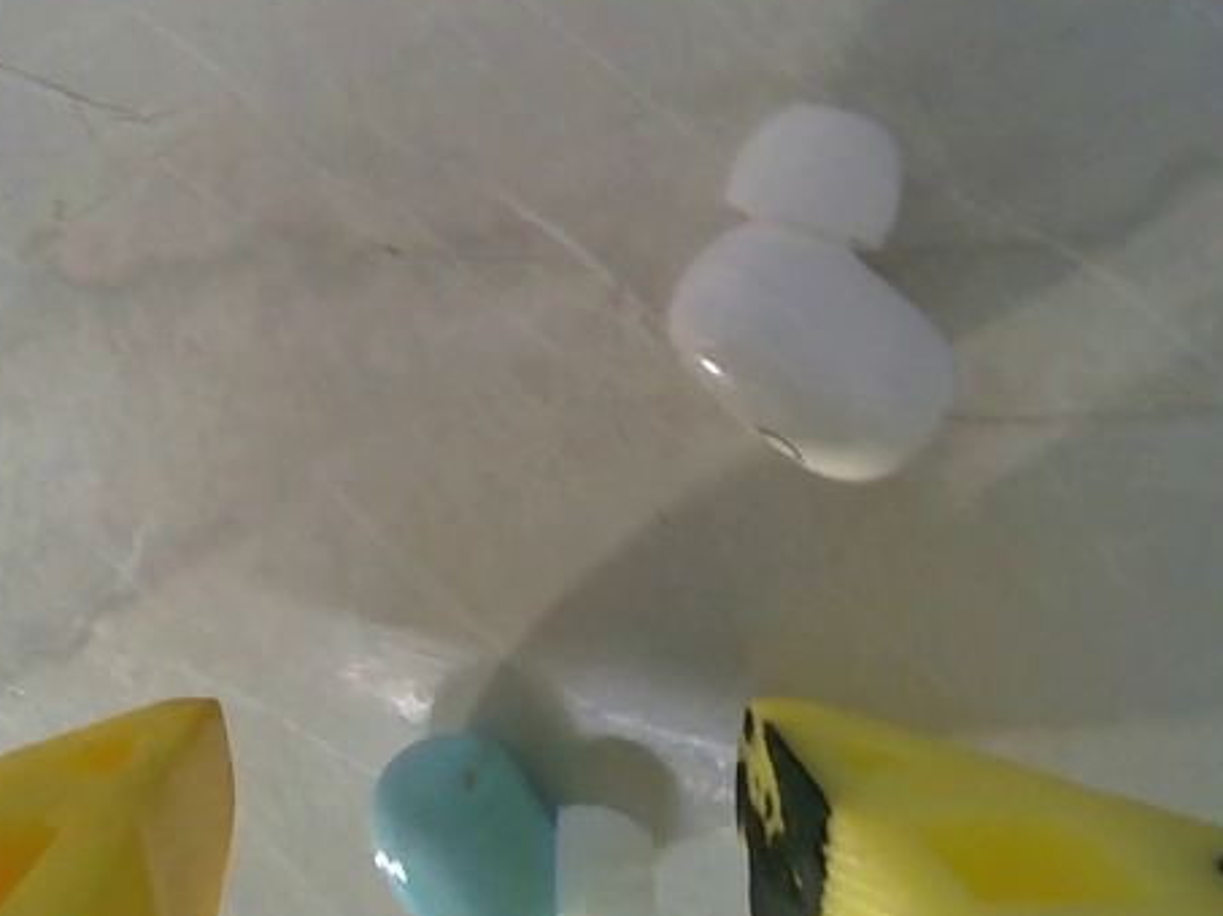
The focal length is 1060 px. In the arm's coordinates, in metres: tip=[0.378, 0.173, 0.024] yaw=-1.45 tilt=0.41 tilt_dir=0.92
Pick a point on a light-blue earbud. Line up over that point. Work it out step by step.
Light-blue earbud: pixel (484, 852)
Spot straight below the gripper: (516, 694)
Error right in the image ≈ 0.000 m
Error up in the image ≈ -0.011 m
Image right, in the arm's axes = (cos(yaw), sin(yaw)) = (cos(-1.45), sin(-1.45)) = (0.121, -0.993)
Image up, in the arm's axes = (-sin(yaw), cos(yaw)) = (0.993, 0.121)
Move = error right * image right + error up * image up = 0.000 * (0.121, -0.993) + (-0.011) * (0.993, 0.121) = (-0.011, -0.001) m
Goal = tip + move = (0.378, 0.173) + (-0.011, -0.001) = (0.367, 0.172) m
Length of the move = sqrt((-0.011)^2 + (-0.001)^2) = 0.011 m
Lined up before the move (within 0.02 m)? 0.011 < 0.02, so yes
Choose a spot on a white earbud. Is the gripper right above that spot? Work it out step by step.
White earbud: pixel (811, 341)
Spot straight below the gripper: (516, 694)
Error right in the image ≈ 0.026 m
Error up in the image ≈ 0.038 m
Image right, in the arm's axes = (cos(yaw), sin(yaw)) = (cos(-1.45), sin(-1.45)) = (0.121, -0.993)
Image up, in the arm's axes = (-sin(yaw), cos(yaw)) = (0.993, 0.121)
Move = error right * image right + error up * image up = 0.026 * (0.121, -0.993) + 0.038 * (0.993, 0.121) = (0.041, -0.021) m
Goal = tip + move = (0.378, 0.173) + (0.041, -0.021) = (0.419, 0.152) m
Length of the move = sqrt(0.041^2 + (-0.021)^2) = 0.046 m
Lined up (within 0.02 m)? 0.046 >= 0.02, so no
